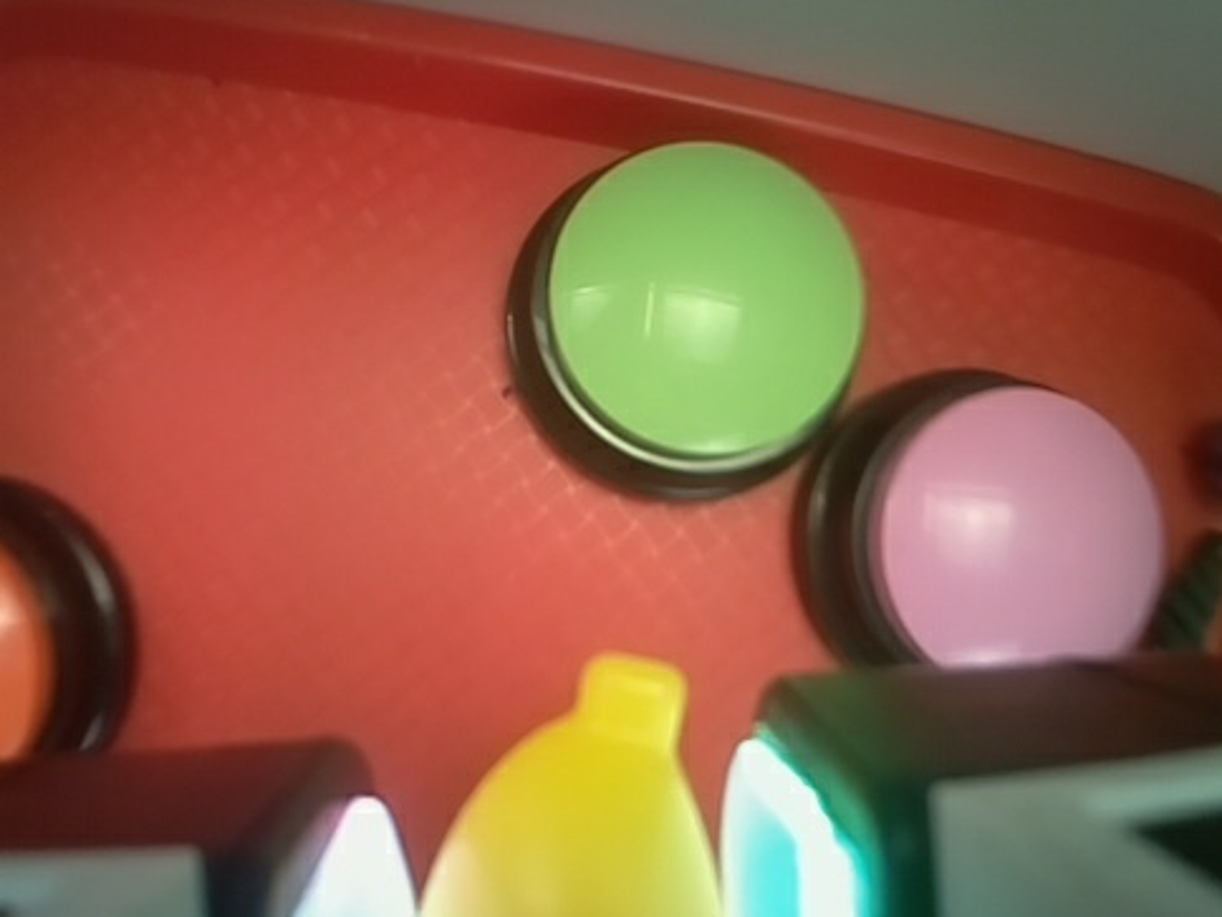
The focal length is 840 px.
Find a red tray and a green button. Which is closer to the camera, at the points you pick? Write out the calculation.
Red tray: pixel (162, 243), depth ≈ 20.3 cm
Green button: pixel (705, 299), depth ≈ 17.7 cm
Depths: 17.7 < 20.3
Closer to the camera: green button
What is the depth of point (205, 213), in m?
0.204
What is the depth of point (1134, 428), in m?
0.220
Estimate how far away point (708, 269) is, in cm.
17.7
